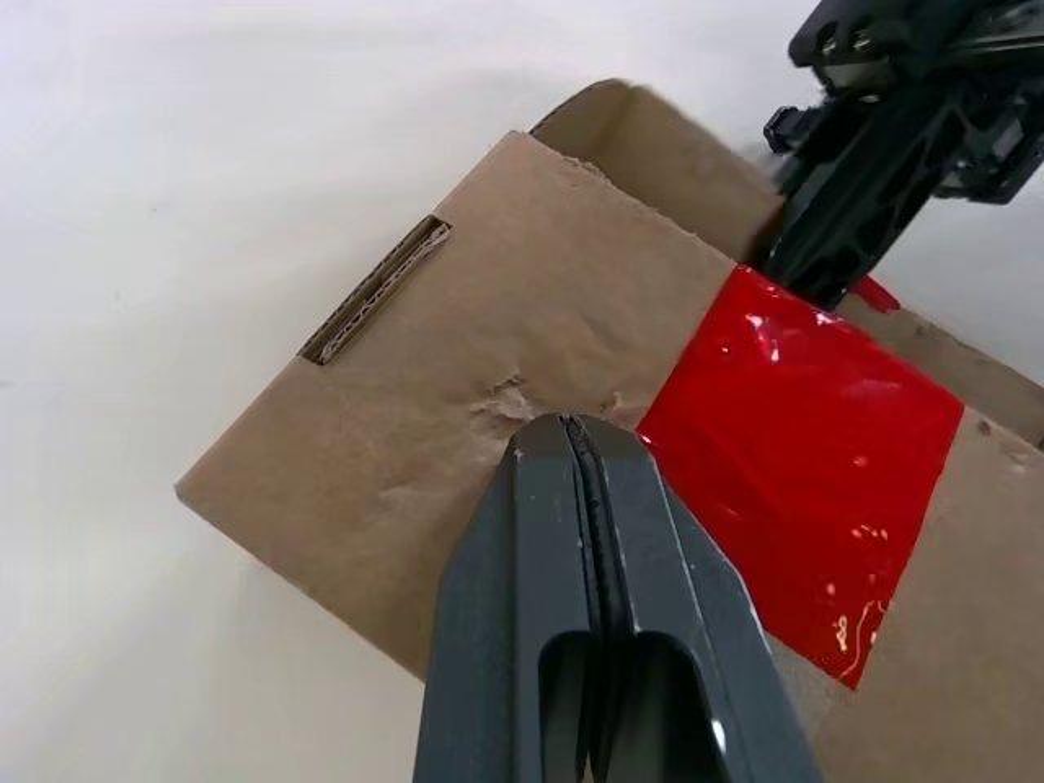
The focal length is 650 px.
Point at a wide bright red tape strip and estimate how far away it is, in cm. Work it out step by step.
Location: (800, 439)
Edge pixels: (661, 392), (913, 544)
Size in pixels = sqrt((913 - 661)^2 + (544 - 392)^2) = 294 px
Physical size ≈ 4.7 cm
Distance = focal length * physical size / size in pixels = 650 * 4.7 / 294 = 10.4 cm
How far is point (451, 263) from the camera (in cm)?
11.4
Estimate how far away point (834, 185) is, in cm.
15.6
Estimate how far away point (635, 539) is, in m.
0.065
